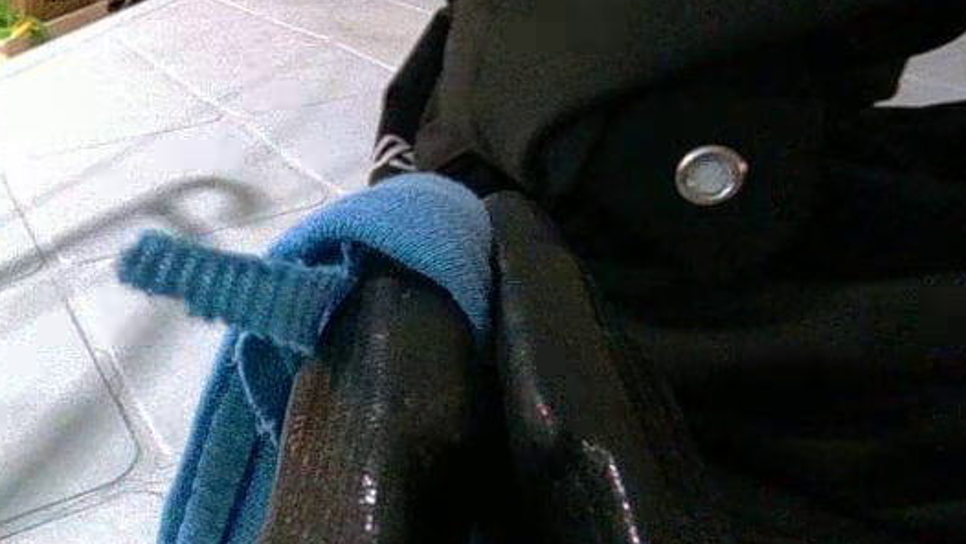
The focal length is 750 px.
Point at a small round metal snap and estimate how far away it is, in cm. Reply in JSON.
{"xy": [702, 173], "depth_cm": 15.2}
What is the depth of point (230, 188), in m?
0.316
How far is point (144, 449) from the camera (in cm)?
18.8
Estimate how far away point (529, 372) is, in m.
0.062
